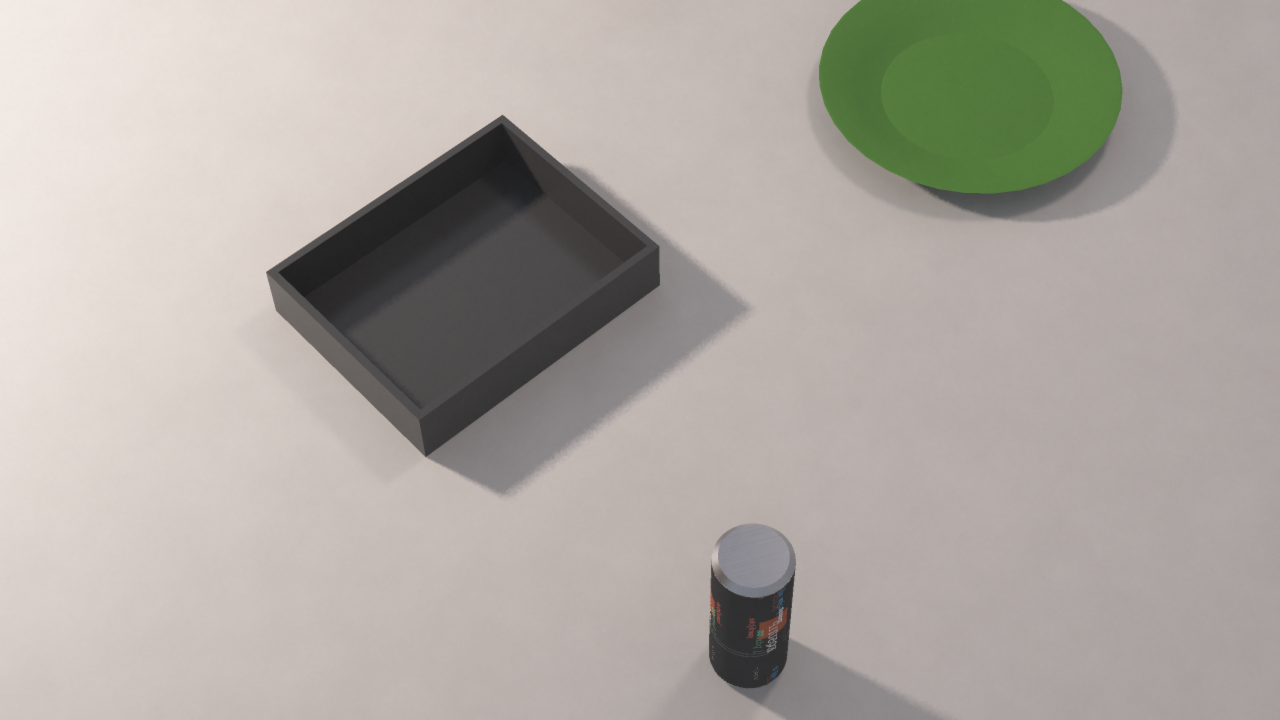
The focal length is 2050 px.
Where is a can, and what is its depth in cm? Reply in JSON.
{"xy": [750, 605], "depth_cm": 128.2}
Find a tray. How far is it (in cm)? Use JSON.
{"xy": [464, 282], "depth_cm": 158.2}
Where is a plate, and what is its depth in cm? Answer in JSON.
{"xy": [971, 90], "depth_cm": 168.9}
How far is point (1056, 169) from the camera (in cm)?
161.6
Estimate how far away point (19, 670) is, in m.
1.40
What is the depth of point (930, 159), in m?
1.64
